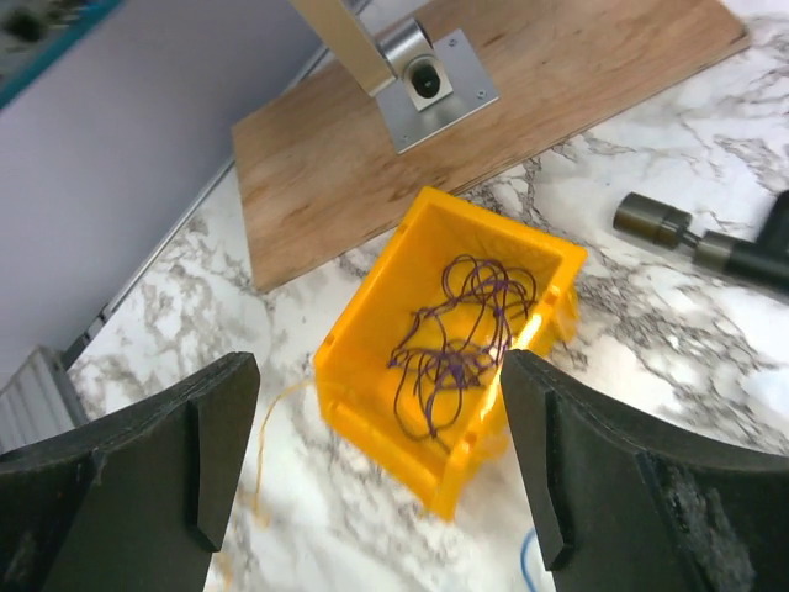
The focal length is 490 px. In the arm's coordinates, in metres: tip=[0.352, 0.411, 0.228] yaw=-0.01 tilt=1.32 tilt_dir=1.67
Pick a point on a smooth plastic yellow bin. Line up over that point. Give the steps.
Smooth plastic yellow bin: pixel (441, 227)
Where the gripper would land: (484, 426)
Gap right in the image ≈ -0.024 m
Gap up in the image ≈ 0.145 m
Image right, in the arm's axes = (cos(yaw), sin(yaw)) = (cos(-0.01), sin(-0.01)) = (1.000, -0.010)
Image up, in the arm's axes = (-sin(yaw), cos(yaw)) = (0.010, 1.000)
Move = gap right × image right + gap up × image up = -0.024 × (1.000, -0.010) + 0.145 × (0.010, 1.000) = (-0.023, 0.145) m
Target = tip + move = (0.352, 0.411) + (-0.023, 0.145) = (0.329, 0.556) m
Distance to move = √((-0.023)² + 0.145²) = 0.147 m
Lined up to begin with (within 0.02 m)? 0.147 ≥ 0.02, so no
